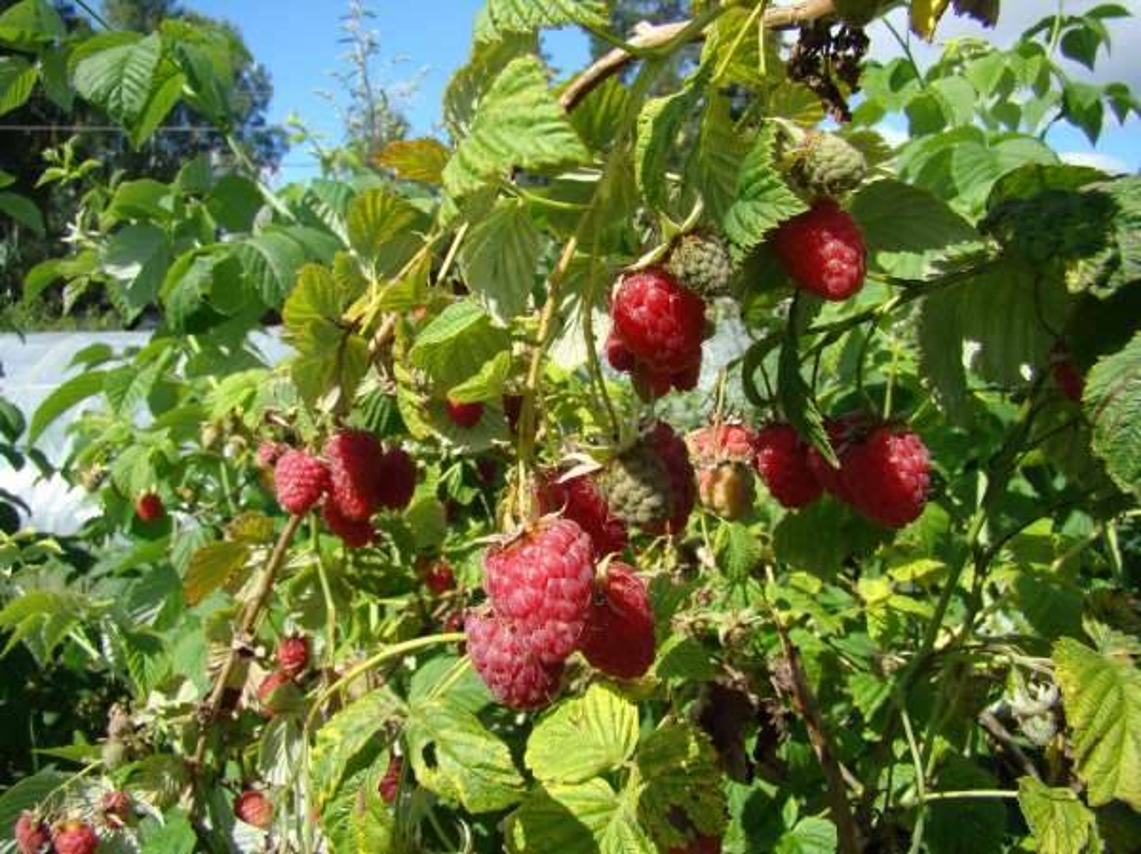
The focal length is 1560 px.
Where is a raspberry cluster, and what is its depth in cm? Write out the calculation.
Location: (556, 615)
Opposite edges: (468, 643), (645, 586)
Apparent size = sqrt((645 - 468)^2 + (643 - 586)^2) = 186 px
Real size: about 3.5 cm
Distance = focal length * real size / apparent size = 1560 * 3.5 / 186 = 29.4 cm
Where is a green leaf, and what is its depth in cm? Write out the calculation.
Location: (514, 132)
Opposite edges: (449, 193), (552, 96)
Apparent size = sqrt((552 - 449)^2 + (193 - 96)^2) = 141 px
Real size: about 2.5 cm
Distance = focal length * real size / apparent size = 1560 * 2.5 / 141 = 27.7 cm
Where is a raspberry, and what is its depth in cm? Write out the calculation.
Location: (544, 586)
Opposite edges: (542, 522), (548, 664)
Apparent size = sqrt((548 - 542)^2 + (664 - 522)^2) = 142 px
Real size: about 2.6 cm
Distance = focal length * real size / apparent size = 1560 * 2.6 / 142 = 28.6 cm
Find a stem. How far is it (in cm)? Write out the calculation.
Location: (244, 634)
Opposite edges: (194, 767), (293, 516)
Apparent size = sqrt((293 - 194)^2 + (767 - 516)^2) = 270 px
Real size: about 8.3 cm
Distance = focal length * real size / apparent size = 1560 * 8.3 / 270 = 48.0 cm
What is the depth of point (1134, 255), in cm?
32.8
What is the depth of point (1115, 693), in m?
0.365
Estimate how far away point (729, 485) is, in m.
0.426
